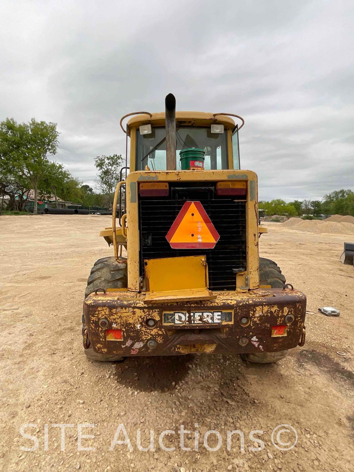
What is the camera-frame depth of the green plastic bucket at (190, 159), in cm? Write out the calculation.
Edge pixels: (179, 159), (204, 159)
True span across the view: about 28.7 cm
Span in the image = 204 - 179 = 25 px
Focal length: about 280 px
Distance = focal length * true span / span in the image = 280 * 28.7 / 25 = 321.4 cm
